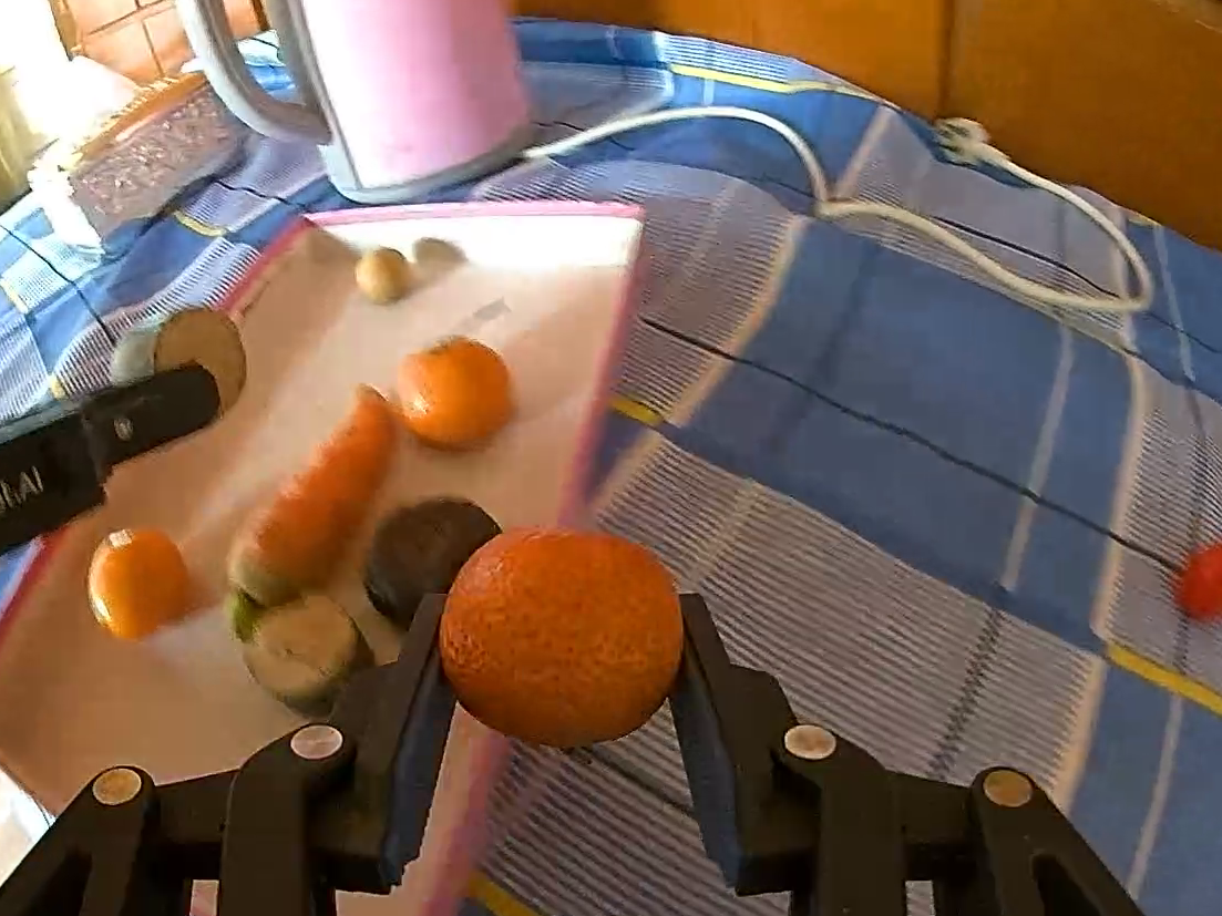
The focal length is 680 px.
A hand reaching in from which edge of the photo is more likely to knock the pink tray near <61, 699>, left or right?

Left

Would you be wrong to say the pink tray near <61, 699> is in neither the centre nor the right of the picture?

No

